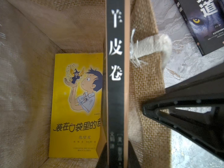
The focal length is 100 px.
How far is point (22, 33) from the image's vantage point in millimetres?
153

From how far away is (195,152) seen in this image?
0.894 feet

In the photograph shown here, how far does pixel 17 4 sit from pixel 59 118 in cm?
18.5

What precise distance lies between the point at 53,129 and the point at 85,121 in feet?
0.23

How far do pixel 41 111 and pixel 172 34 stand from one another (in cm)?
39.5

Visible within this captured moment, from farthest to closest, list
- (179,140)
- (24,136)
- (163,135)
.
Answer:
(179,140)
(24,136)
(163,135)

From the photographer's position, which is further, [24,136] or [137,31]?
[24,136]

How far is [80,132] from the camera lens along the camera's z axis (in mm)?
223

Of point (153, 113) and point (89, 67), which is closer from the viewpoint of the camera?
point (153, 113)

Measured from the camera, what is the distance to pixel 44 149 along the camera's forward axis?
205 millimetres

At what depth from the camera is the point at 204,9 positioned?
0.30 metres

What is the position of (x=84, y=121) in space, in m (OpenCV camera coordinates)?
(-0.059, 0.076, 0.225)

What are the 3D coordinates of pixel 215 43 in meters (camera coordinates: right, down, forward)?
(0.309, -0.112, 0.291)

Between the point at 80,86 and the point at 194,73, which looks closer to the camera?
the point at 80,86

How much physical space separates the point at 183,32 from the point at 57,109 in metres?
0.41

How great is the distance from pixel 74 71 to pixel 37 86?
7.5cm

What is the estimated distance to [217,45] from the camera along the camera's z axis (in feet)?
0.95

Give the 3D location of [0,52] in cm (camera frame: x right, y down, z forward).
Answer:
(-13.0, -3.4, 12.9)

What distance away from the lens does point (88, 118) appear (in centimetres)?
22.6

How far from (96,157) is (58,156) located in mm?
79

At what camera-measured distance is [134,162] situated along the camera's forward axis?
62 mm

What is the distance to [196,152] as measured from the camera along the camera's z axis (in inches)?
10.74

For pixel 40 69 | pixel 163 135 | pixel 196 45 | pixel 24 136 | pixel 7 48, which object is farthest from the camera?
pixel 196 45
